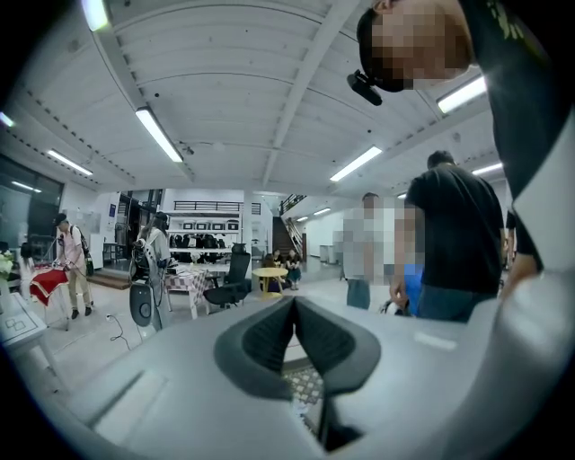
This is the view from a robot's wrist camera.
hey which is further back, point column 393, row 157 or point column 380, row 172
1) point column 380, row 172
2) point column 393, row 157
1)

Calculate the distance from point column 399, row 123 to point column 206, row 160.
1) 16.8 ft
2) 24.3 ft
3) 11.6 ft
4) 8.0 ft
3)

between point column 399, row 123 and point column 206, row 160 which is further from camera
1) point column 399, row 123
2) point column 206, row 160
2)

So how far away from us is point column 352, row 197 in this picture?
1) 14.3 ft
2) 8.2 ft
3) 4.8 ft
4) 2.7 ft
1)

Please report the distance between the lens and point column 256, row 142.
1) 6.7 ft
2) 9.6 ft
1)

